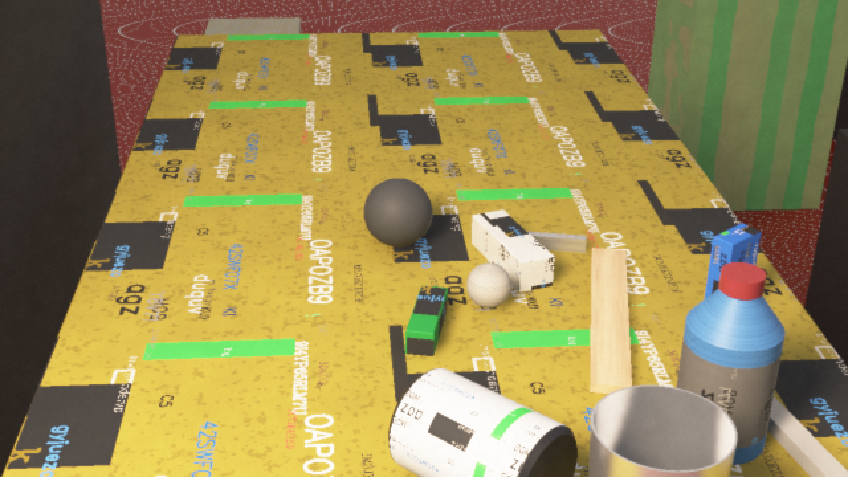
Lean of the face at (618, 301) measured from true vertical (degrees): 90
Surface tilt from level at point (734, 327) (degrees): 53
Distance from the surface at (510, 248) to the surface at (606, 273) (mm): 92
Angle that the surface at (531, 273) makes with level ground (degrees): 90
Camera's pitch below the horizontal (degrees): 27
